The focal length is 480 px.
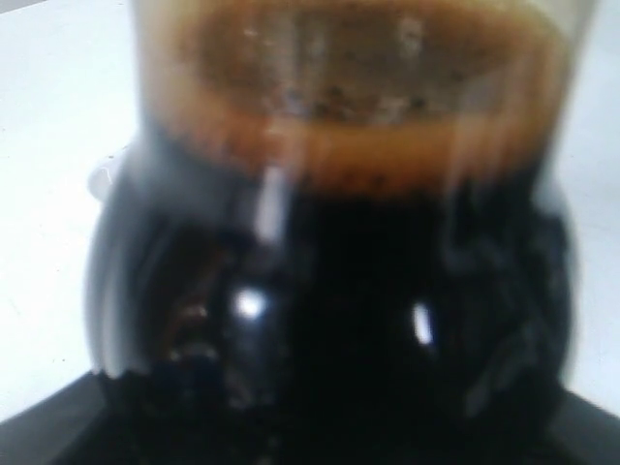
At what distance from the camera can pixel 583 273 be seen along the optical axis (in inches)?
10.31

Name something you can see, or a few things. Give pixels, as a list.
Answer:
- bottle (329, 292)

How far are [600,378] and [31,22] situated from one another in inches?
22.49

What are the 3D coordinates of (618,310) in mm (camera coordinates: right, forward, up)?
(157, 243, -50)

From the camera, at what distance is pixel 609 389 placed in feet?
0.69

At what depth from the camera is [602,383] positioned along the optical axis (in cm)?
21.3

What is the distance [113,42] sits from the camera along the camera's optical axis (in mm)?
475

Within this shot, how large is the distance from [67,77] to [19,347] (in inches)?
10.79

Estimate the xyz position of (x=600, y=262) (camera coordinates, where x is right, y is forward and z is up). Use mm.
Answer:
(163, 269, -28)

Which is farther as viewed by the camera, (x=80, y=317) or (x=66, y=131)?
(x=66, y=131)

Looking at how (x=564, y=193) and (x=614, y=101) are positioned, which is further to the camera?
(x=614, y=101)

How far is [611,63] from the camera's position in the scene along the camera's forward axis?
454 millimetres

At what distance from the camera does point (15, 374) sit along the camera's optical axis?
0.724ft

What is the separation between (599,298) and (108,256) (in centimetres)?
26.5

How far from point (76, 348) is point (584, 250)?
277 millimetres

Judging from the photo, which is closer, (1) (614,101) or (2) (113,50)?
(1) (614,101)

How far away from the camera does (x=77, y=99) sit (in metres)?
0.40

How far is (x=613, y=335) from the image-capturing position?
0.760 feet
